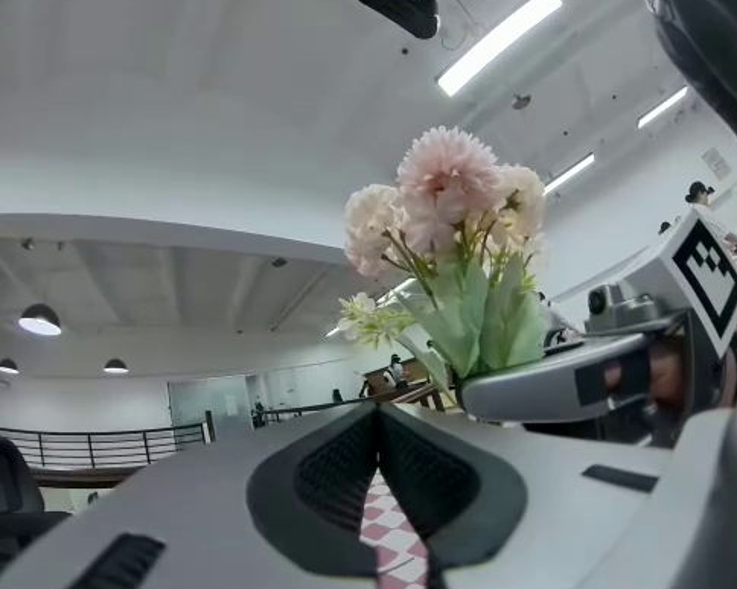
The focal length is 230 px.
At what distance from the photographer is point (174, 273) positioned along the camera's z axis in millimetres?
2809

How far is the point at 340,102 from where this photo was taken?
185.3 centimetres

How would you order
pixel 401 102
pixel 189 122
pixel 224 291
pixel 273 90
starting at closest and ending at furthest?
1. pixel 189 122
2. pixel 273 90
3. pixel 401 102
4. pixel 224 291

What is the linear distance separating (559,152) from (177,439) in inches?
387.21

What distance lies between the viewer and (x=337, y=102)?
72.72 inches

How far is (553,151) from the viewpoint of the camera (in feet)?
8.849

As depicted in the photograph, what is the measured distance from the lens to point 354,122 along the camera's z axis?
2078mm

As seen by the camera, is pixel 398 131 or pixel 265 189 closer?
pixel 265 189

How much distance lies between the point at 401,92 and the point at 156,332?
19.732ft

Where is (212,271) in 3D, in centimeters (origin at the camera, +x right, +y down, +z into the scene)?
(-237.7, -34.7, 309.5)

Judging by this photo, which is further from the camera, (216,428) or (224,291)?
(216,428)

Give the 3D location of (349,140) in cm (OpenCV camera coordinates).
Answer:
(-20.8, -170.4, 225.3)

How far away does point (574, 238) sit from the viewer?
345.1 centimetres

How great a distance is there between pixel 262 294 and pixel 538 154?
528.4 cm

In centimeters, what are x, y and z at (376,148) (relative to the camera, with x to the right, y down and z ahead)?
(10.0, -172.4, 243.2)

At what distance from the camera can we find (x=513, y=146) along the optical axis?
259.6 centimetres

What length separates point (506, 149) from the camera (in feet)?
8.691

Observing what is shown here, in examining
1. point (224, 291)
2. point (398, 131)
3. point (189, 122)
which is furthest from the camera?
point (224, 291)

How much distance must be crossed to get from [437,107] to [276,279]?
3452 mm

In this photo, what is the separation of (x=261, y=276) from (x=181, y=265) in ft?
4.057

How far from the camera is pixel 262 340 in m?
5.397

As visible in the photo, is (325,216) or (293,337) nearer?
(325,216)

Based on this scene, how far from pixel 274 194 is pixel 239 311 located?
350.0 cm
